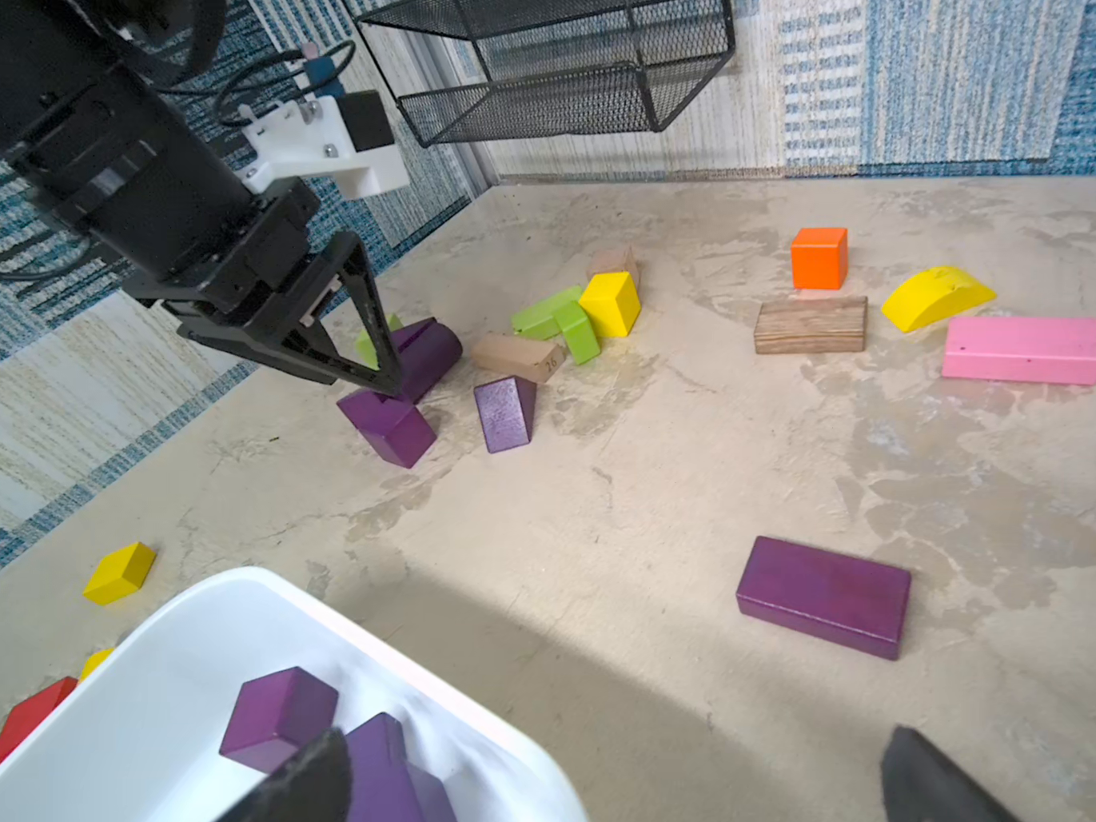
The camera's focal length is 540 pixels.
Input: Guess how far the flat bar at x=822, y=597 is from the lens.
Output: 20.4 centimeters
Input: how wide would u say the flat bar at x=822, y=597 is
Output: 3.2 centimeters
